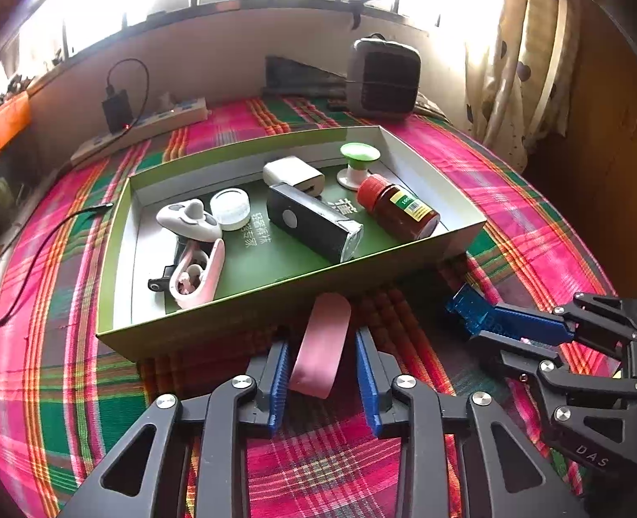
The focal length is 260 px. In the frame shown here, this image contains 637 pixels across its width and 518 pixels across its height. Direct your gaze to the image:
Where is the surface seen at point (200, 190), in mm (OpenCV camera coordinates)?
(-102, -60, 199)

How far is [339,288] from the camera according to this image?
0.128 m

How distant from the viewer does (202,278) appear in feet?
0.420

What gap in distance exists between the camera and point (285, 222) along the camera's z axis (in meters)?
0.166

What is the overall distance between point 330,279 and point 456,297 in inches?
2.89

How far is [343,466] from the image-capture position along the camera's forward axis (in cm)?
8.7

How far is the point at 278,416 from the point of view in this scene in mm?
70

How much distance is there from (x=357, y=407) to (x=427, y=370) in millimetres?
44

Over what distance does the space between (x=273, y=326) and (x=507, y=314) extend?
5.31 inches

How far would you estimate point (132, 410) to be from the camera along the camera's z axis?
0.297 ft

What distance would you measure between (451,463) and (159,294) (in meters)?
0.191

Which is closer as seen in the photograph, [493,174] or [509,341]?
[509,341]

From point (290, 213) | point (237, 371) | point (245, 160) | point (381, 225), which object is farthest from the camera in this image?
point (245, 160)

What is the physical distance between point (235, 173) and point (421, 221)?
15.6cm

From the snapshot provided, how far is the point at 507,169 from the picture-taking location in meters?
0.303

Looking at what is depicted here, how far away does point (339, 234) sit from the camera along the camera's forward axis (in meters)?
0.140

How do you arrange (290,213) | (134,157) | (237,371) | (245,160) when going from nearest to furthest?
(237,371) < (290,213) < (245,160) < (134,157)

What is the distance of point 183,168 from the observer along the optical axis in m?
0.183

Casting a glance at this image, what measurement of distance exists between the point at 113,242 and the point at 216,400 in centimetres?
12.6

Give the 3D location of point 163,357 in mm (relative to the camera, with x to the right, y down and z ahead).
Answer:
(-84, 53, 112)

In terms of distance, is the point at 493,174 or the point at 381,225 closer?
the point at 381,225

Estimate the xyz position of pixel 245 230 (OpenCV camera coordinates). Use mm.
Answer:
(-51, -20, 173)

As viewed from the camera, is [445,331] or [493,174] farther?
[493,174]
